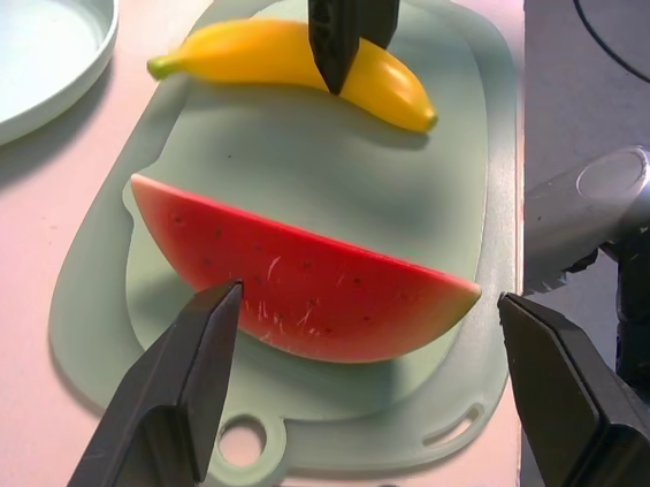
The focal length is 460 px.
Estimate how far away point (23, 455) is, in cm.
17.9
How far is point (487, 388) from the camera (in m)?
0.191
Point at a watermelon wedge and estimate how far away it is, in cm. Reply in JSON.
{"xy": [325, 298], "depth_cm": 14.7}
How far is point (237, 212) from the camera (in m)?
0.143
